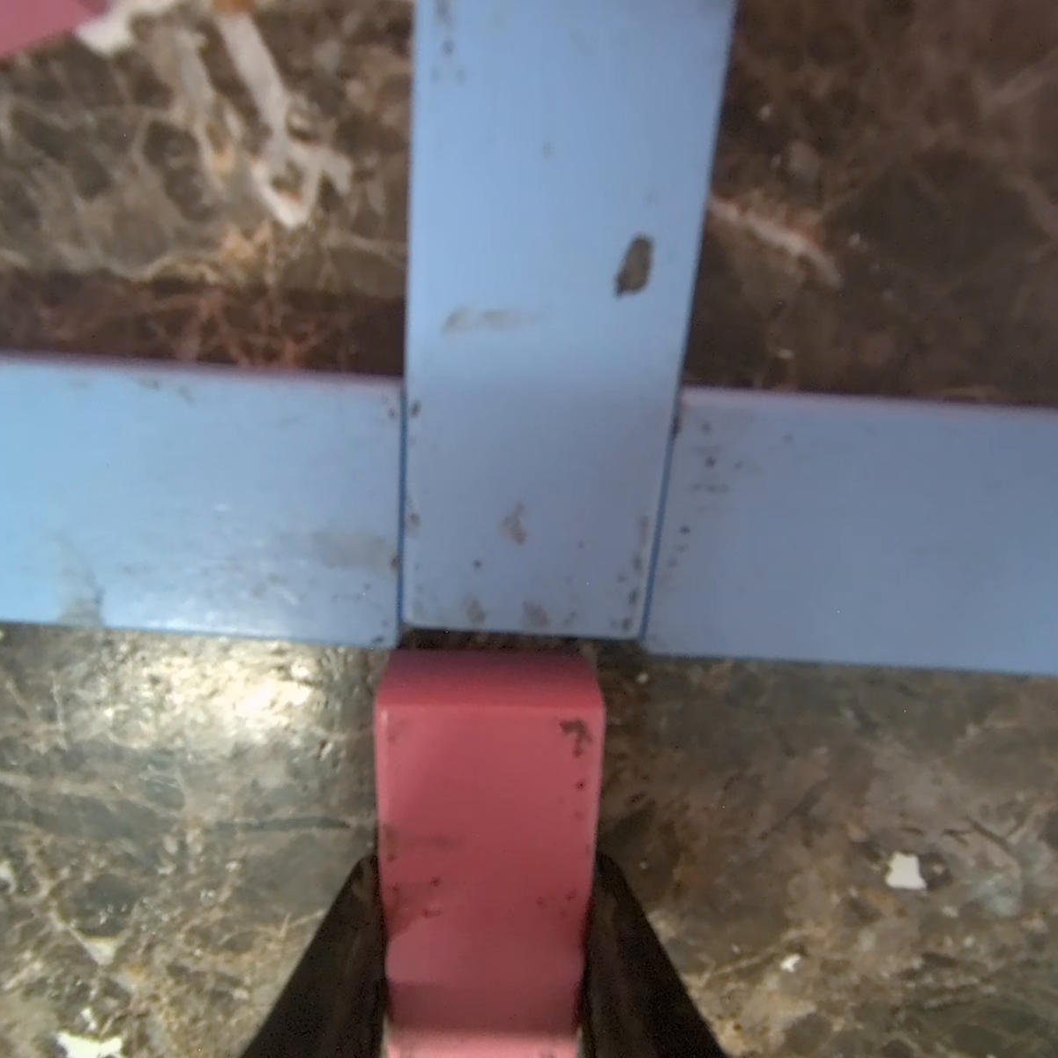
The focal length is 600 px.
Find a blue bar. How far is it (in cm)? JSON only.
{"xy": [565, 93], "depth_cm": 5.4}
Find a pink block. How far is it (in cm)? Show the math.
Location: (488, 725)
Opposite edges: (378, 854), (594, 854)
Apparent size = 594 - 378 = 216 px
Real size ≈ 2.7 cm
Depth = focal length * real size / apparent size = 600 * 2.7 / 216 = 7.5 cm
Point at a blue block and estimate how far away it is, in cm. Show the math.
Location: (912, 534)
Opposite edges: (936, 667), (952, 406)
Apparent size = sqrt((952 - 936)^2 + (667 - 406)^2) = 261 px
Real size ≈ 2.8 cm
Depth = focal length * real size / apparent size = 600 * 2.8 / 261 = 6.4 cm
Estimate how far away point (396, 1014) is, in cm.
8.2
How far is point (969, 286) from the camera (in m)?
0.07
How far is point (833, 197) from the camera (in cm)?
6.9
